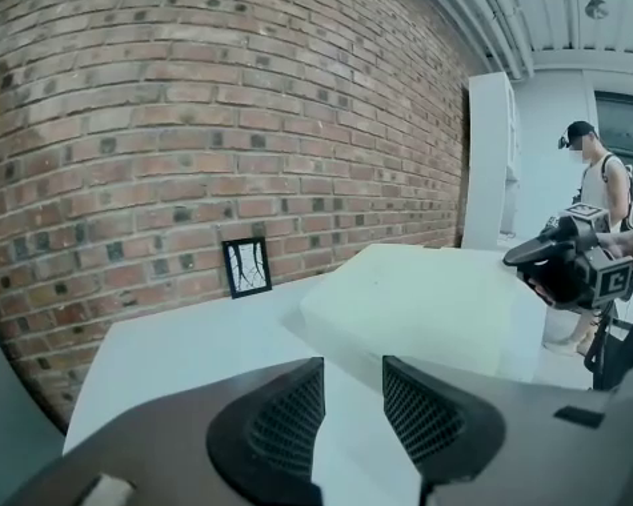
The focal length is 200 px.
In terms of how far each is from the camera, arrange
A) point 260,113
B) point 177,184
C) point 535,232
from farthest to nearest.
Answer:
1. point 535,232
2. point 260,113
3. point 177,184

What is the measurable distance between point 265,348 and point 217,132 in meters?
0.501

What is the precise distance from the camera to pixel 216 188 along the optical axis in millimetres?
483

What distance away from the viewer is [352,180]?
0.688 m

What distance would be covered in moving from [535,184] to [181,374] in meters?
2.860

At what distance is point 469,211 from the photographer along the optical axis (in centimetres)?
111.3

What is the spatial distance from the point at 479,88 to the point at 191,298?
1880mm

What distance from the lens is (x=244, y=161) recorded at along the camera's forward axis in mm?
502

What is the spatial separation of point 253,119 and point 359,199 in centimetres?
43.2

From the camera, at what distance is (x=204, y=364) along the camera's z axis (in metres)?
0.303

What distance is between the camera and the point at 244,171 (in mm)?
508

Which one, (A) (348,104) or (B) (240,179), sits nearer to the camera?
(B) (240,179)

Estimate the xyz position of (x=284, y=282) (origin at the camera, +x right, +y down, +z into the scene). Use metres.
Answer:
(-0.101, 0.093, 0.635)

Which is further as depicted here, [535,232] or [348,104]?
[535,232]

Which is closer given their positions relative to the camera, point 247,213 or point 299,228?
point 247,213

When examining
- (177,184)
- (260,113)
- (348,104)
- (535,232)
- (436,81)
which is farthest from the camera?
(535,232)

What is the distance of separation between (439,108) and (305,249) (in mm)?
1098

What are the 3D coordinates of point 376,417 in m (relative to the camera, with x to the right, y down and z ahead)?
(0.066, 0.204, 0.199)

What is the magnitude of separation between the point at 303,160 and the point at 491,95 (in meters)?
1.381

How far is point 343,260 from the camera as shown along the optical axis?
74.1 cm

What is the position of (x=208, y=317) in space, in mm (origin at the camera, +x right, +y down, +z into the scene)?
(-254, 146, 443)

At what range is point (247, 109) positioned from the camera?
1.537 ft

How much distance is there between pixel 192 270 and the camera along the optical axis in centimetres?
49.1
